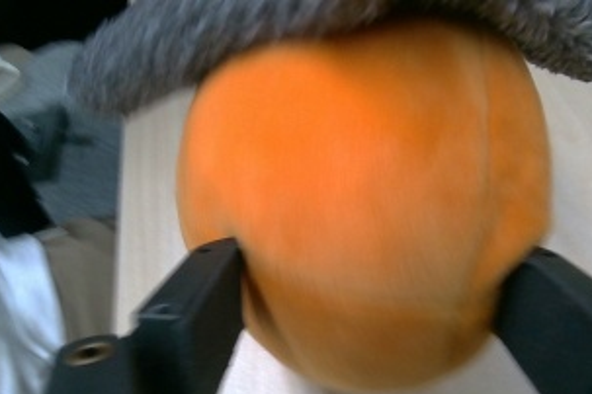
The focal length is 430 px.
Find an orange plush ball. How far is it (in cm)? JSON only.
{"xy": [364, 160], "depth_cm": 7.8}
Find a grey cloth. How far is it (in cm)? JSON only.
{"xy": [153, 51], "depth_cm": 10.7}
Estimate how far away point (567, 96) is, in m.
0.256
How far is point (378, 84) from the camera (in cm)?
8.0
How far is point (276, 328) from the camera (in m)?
0.093
